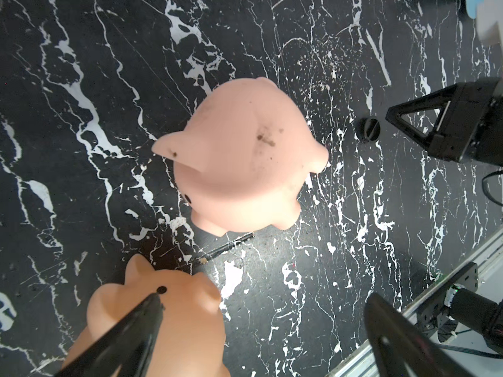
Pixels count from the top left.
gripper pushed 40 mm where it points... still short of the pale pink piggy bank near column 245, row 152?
yes
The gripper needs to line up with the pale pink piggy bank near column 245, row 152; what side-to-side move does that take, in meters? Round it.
left by 0.01 m
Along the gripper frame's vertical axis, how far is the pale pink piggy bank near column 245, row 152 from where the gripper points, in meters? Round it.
up by 0.05 m
